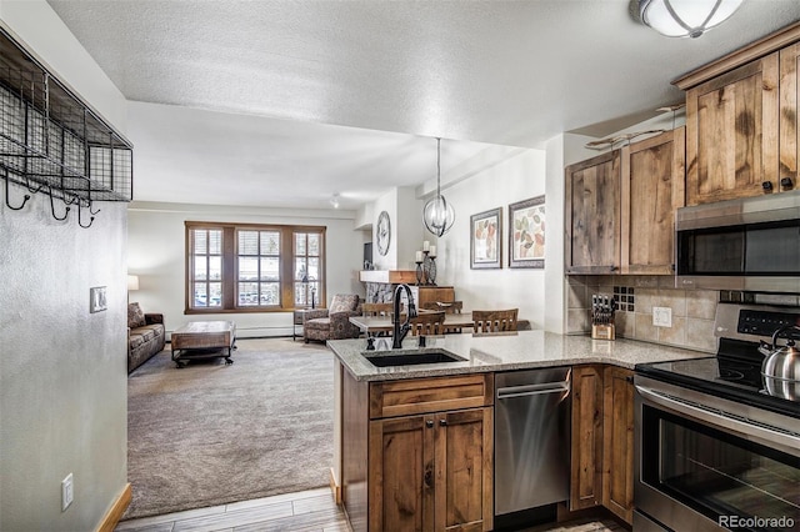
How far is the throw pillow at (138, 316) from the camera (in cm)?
665.6
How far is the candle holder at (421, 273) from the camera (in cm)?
565.2
